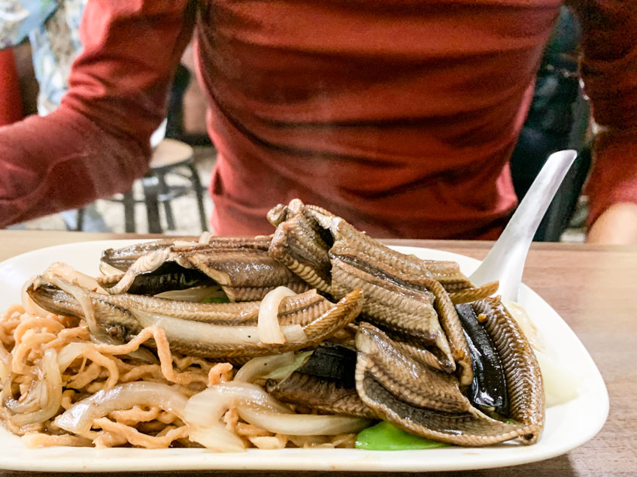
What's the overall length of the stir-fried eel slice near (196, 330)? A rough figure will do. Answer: around 11 cm
